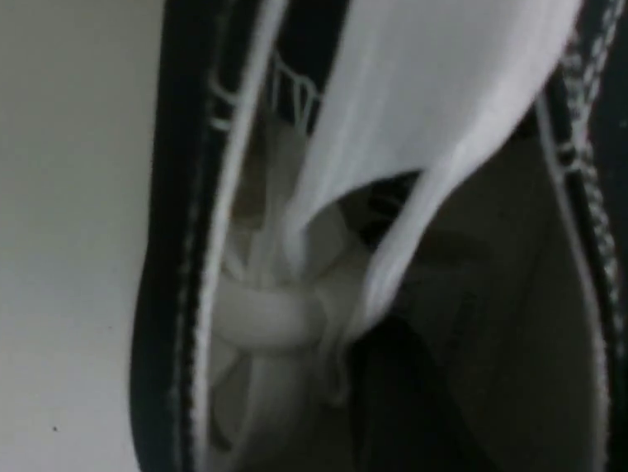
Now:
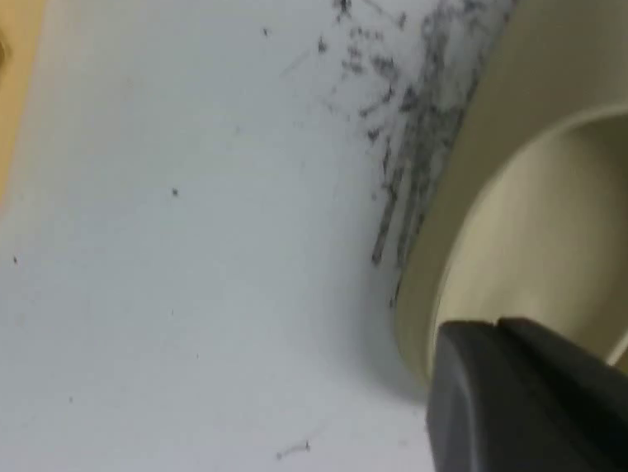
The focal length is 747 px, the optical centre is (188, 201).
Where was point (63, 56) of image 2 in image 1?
out of view
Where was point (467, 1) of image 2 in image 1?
out of view
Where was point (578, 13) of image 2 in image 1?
out of view
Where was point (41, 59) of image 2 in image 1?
out of view
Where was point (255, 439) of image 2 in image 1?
out of view
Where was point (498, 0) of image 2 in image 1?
out of view
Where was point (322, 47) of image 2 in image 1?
out of view
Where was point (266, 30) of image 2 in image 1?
out of view
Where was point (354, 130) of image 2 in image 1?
out of view
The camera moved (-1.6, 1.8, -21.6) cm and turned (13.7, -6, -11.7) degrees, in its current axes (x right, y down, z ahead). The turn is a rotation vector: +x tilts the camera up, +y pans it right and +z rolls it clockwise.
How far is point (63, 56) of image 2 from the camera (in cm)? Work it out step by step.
Same point in image 1: out of view, so can't triangulate
Depth by eye ≈ 36.9 cm
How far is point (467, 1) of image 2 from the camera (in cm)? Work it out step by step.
Same point in image 1: out of view, so can't triangulate
Depth by eye ≈ 35.2 cm
